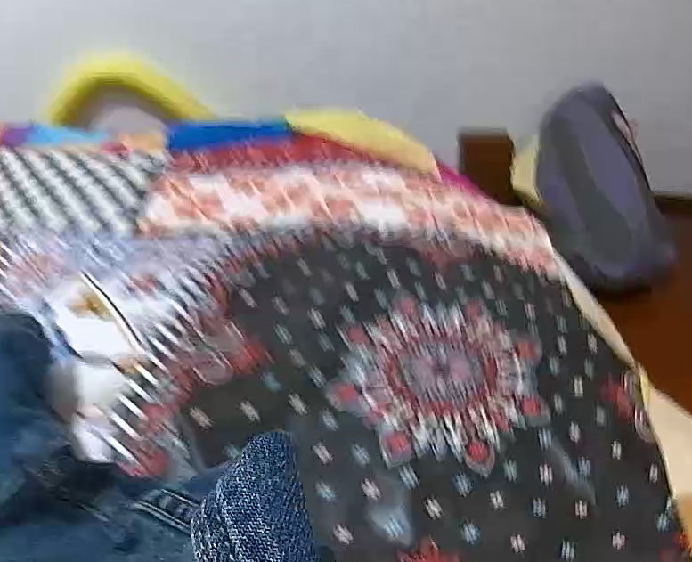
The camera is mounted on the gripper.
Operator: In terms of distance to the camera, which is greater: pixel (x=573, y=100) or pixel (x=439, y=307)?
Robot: Pixel (x=573, y=100)
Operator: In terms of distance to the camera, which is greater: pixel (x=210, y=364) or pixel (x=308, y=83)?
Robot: Pixel (x=308, y=83)
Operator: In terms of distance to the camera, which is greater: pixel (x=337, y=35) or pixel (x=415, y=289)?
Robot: Pixel (x=337, y=35)
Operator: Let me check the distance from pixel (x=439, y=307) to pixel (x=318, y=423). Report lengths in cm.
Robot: 10 centimeters
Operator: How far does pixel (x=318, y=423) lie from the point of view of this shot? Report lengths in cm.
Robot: 24 centimeters
